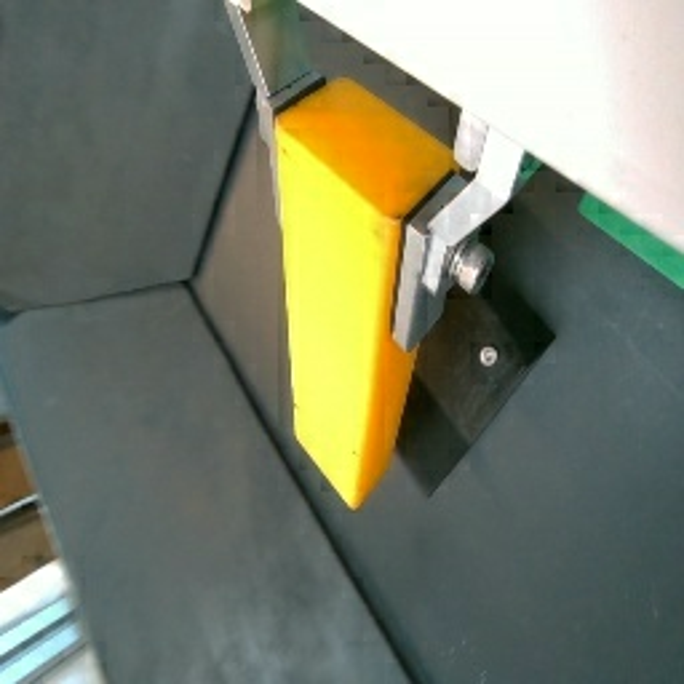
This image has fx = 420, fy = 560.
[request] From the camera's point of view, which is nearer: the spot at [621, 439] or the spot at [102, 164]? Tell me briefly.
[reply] Should be the spot at [621, 439].
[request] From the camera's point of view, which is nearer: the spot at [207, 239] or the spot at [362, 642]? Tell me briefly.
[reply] Should be the spot at [362, 642].
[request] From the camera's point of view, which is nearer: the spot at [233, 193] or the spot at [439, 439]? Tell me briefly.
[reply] Should be the spot at [439, 439].
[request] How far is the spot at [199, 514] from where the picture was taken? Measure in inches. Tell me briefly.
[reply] 15.2 inches, roughly.
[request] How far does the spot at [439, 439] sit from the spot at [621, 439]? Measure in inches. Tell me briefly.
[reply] Somewhere around 4.1 inches.
